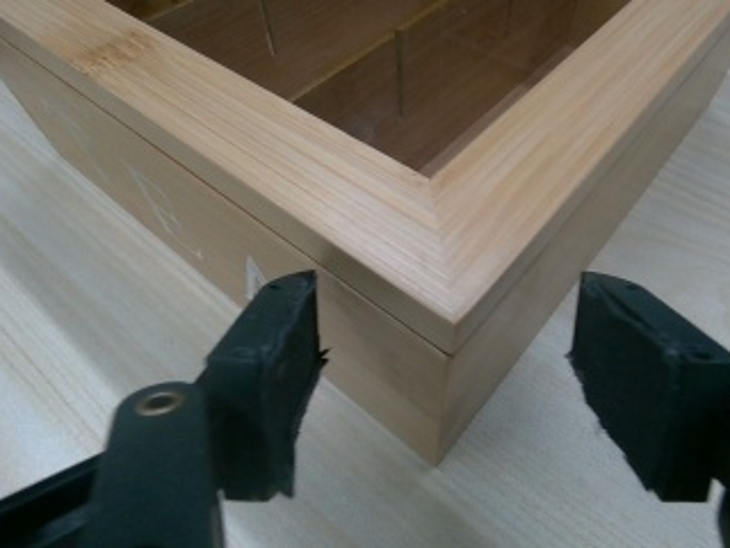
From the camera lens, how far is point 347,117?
16.7 cm

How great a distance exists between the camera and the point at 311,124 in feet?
0.32

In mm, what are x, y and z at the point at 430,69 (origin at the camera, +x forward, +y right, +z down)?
(183, 24, -76)

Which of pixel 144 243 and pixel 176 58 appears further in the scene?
pixel 144 243

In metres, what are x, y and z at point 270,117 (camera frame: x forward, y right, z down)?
(0.102, -0.019, -0.032)

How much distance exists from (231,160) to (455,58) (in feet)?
0.39

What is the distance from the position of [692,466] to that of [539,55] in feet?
0.76

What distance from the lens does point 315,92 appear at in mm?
152

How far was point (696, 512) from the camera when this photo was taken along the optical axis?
0.440 feet

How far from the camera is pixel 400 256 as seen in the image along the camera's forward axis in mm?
90

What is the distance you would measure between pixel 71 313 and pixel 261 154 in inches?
5.11

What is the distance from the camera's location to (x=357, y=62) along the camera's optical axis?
0.16 metres

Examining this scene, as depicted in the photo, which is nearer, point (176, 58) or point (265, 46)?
point (176, 58)

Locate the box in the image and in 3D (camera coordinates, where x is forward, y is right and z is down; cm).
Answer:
[402, 215], at (9.5, 0.7, -1.1)

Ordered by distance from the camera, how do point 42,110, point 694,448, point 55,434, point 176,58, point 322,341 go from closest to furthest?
point 694,448, point 176,58, point 322,341, point 55,434, point 42,110

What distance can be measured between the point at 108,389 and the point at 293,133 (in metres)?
0.12

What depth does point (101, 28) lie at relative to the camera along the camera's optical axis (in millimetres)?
130

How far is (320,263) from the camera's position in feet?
0.29
